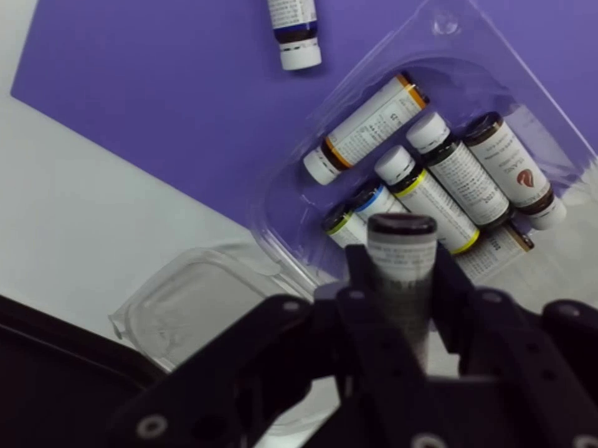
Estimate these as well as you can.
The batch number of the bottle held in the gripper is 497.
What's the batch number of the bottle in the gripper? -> 497
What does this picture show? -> A gripper holding a small labeled bottle above a clear container of similar bottles, on a purple and white surface.
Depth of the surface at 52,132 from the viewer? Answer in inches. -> ~11.8 inches
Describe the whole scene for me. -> A dark gripper holds a small bottle upright over a clear plastic container with several small labeled bottles lying in it. Another bottle lies outside the container on a purple surface, and an empty-looking clear container sits to the lower left. The rest of the surface is white, with something dark in the bottom-left corner.
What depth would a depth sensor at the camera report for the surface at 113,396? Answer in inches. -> ~14.2 inches
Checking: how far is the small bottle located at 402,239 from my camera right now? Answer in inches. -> ~5.9 inches
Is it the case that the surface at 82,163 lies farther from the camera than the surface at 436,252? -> yes
